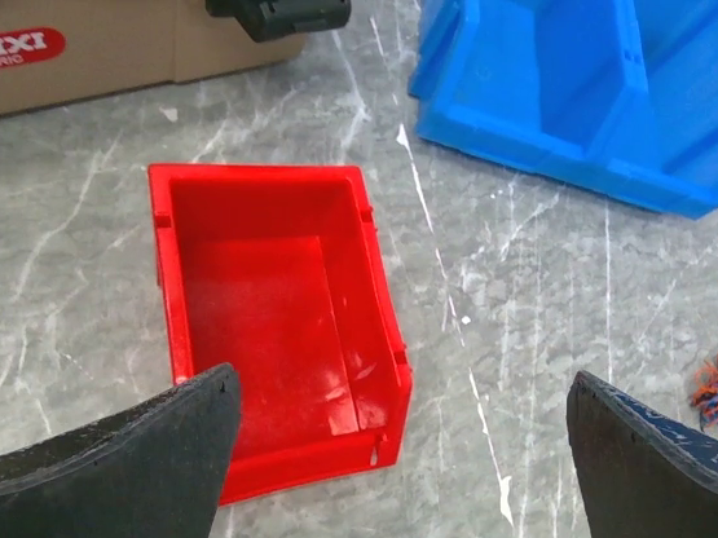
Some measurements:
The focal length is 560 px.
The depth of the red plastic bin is 281mm.
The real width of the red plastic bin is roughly 121mm.
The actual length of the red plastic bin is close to 182mm.
